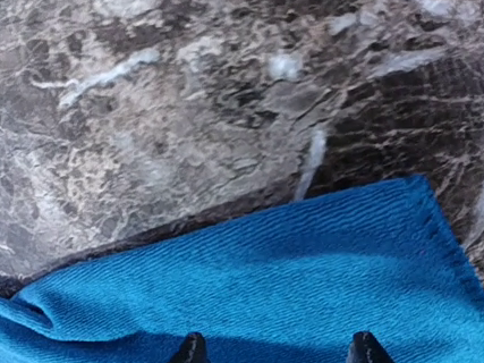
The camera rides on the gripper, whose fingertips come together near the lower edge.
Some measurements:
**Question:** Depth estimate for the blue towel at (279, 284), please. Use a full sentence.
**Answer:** The distance between the camera and the blue towel at (279, 284) comes out to 11.5 cm.

